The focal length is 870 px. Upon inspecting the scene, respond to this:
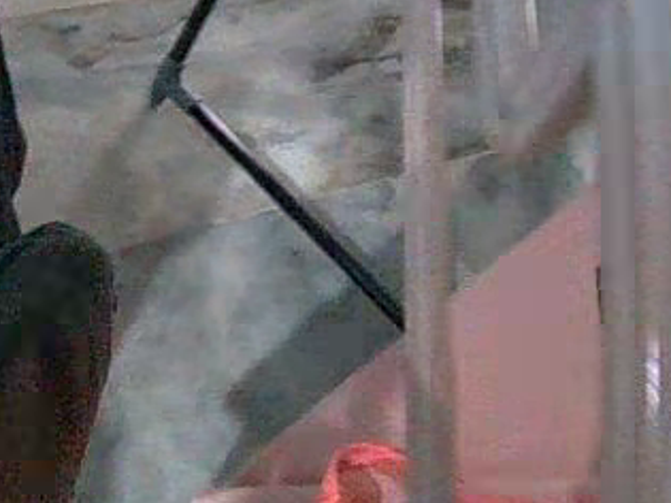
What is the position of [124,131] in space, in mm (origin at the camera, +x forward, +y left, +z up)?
(828, 206, 118)

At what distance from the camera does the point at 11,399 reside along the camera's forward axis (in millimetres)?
67

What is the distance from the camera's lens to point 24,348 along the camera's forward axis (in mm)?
71

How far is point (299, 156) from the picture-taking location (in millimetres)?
860

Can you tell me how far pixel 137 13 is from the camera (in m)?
0.880

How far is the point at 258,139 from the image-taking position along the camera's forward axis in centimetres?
85.6

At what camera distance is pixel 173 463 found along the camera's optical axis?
2.389 ft

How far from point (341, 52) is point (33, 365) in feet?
2.882

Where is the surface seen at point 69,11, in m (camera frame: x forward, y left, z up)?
(0.861, 0.274, 0.246)

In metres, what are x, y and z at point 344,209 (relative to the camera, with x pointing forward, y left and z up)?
(0.850, -0.008, 0.041)

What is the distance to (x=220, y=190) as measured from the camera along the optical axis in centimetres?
82.7

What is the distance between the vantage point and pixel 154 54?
2.845 ft

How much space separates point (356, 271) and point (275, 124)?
0.175 m

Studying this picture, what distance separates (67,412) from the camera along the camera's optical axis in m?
0.081
